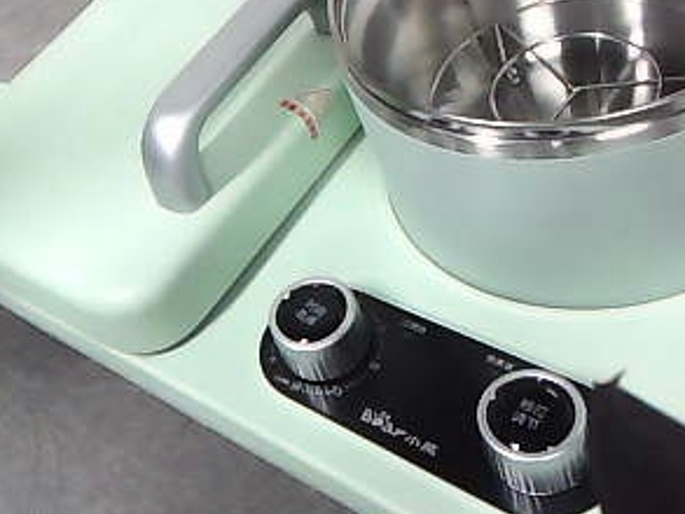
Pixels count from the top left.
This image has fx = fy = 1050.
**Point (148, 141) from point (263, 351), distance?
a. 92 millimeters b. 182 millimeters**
a.

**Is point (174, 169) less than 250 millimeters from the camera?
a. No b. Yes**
a.

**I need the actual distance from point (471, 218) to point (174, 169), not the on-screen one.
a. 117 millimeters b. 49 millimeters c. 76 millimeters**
a.

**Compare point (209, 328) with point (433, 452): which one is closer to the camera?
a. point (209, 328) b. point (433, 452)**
b.

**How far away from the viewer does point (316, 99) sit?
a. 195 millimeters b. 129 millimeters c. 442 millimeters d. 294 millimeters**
c.

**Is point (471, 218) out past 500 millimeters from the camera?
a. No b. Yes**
a.

